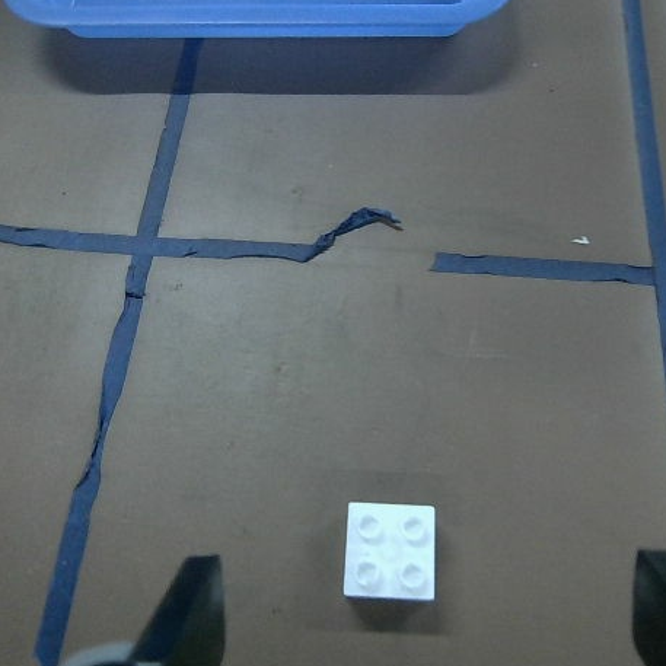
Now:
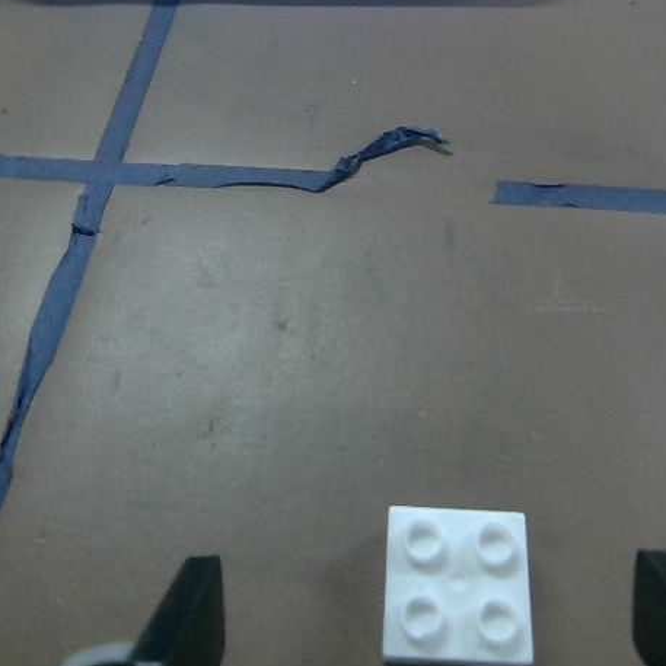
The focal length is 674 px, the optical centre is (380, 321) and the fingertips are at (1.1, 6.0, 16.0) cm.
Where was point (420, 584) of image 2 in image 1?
[367, 551]
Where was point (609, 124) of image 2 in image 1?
[523, 203]
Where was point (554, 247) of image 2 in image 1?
[474, 306]
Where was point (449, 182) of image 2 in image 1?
[399, 254]
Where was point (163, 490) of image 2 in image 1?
[202, 487]
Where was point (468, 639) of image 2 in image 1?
[395, 585]
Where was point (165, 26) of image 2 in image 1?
[182, 114]
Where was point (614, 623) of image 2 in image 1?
[490, 573]
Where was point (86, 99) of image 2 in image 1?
[126, 181]
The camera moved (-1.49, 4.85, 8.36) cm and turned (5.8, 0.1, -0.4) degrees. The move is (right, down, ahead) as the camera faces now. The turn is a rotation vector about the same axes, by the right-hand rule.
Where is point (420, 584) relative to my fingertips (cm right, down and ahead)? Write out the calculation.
In image 1: (367, 551)
Lens distortion: small
With the camera's turn undone = (367, 551) rotated by (-5.8, -0.1, 0.4) degrees = (363, 630)
Shift in x = 363 - 420 = -57 px
Pixels from centre = 363 - 380 = -17 px
Depth = (focal length * move right - pixels from centre * move ahead) / shift = (674 * (-1.49) - (-17) * 8.36) / (-57) = (-1004.26 - (-142.12)) / (-57) = -862.14 / (-57) = 15.1 cm
Right of the camera = (x - centre x) * depth / focal length = (420 - 380) * 15.1 / 674 = 0.9 cm
Down from the camera = (y - centre y) * depth / focal length = (584 - 321) * 15.1 / 674 = 5.9 cm
From the fingertips = (right, down, depth) - fingertips = (0.9, 5.9, 15.1) - (1.1, 6.0, 16.0) = (-0.2, -0.1, -0.9) cm
Is that point where the fingertips would close? yes
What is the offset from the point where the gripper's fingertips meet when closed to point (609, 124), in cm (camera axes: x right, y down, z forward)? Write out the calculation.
In image 1: (523, 203)
Lens distortion: small
With the camera's turn undone = (523, 203) rotated by (-5.8, -0.1, 0.4) degrees = (521, 273)
Shift in y = 273 - 124 = 149 px
Pixels from centre = 273 - 321 = -48 px
Depth = (focal length * move down - pixels from centre * move ahead) / shift = (674 * 4.85 - (-48) * 8.36) / 149 = (3268.9 - (-401.28)) / 149 = 3670.18 / 149 = 24.6 cm
Right of the camera = (x - centre x) * depth / focal length = (609 - 380) * 24.6 / 674 = 8.4 cm
Down from the camera = (y - centre y) * depth / focal length = (124 - 321) * 24.6 / 674 = -7.2 cm
From the fingertips = (right, down, depth) - fingertips = (8.4, -7.2, 24.6) - (1.1, 6.0, 16.0) = (7.3, -13.2, 8.6) cm
Is that point where the fingertips would close? no
